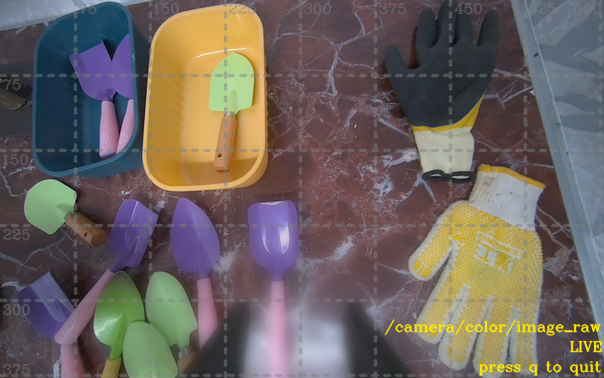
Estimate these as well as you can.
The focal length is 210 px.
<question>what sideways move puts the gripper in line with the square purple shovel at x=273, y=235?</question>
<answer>32 mm to the left, roughly.</answer>
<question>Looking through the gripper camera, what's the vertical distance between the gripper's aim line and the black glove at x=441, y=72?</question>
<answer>That's 93 mm up, gripper frame.</answer>
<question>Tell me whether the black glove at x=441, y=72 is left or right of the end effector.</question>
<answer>Right, I think.</answer>
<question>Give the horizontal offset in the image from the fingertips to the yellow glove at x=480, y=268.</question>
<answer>231 mm to the right.</answer>
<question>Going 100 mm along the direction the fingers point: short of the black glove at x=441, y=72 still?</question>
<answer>Yes</answer>
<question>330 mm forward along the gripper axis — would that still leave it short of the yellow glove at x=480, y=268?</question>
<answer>No</answer>
